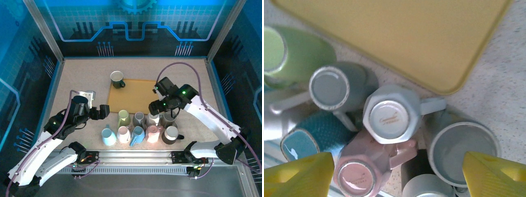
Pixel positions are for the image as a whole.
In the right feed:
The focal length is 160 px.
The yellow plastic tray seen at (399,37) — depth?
27 centimeters
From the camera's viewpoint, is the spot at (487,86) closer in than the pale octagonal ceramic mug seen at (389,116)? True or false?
false
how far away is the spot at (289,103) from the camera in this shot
23 centimeters
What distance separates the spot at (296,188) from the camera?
6 centimeters
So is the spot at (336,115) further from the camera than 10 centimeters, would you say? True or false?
true
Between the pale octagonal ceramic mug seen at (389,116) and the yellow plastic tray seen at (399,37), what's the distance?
16 centimeters
